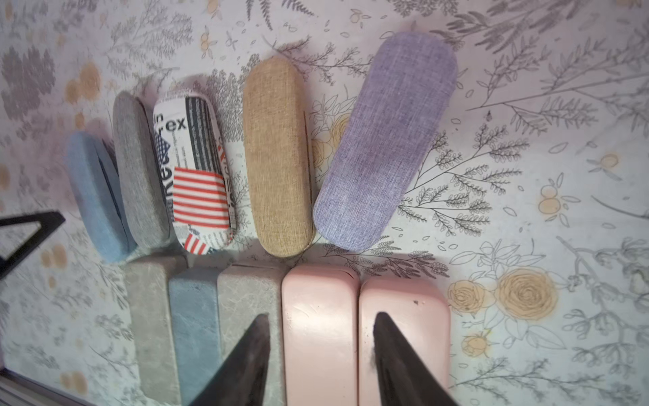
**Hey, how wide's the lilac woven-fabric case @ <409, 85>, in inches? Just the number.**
2.5

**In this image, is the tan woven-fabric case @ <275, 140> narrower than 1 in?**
nope

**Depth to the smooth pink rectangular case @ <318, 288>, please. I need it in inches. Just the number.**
7.9

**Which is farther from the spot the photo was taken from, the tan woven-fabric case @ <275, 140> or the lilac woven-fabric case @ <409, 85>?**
tan woven-fabric case

